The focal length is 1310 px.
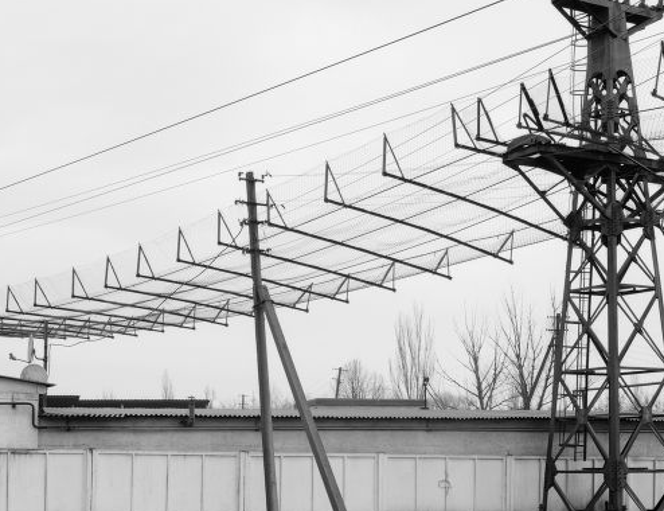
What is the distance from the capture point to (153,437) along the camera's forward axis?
3559cm

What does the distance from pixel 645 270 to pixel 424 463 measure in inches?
341

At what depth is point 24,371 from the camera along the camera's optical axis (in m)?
39.0

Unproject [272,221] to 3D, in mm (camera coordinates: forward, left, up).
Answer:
(32070, 1462, 836)

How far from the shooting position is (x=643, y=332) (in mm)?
33791

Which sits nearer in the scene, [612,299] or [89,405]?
[612,299]

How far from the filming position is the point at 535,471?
3878cm

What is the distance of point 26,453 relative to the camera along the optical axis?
3398 centimetres

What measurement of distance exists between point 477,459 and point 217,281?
30.3 feet

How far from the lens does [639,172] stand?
3328cm

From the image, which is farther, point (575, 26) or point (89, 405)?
point (89, 405)

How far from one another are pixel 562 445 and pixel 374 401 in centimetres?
925

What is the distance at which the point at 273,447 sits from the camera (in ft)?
114

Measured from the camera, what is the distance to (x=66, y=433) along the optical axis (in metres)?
34.7

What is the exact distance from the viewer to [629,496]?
122 ft

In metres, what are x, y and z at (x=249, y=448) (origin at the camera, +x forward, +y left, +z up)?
(36.52, 2.30, -5.37)

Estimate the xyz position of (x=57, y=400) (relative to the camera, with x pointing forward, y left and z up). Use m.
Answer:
(40.50, 8.53, -4.49)

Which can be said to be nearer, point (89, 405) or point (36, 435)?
point (36, 435)

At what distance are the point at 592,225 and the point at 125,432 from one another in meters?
13.5

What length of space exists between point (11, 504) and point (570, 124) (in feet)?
55.9

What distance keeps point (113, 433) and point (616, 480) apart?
13.3m
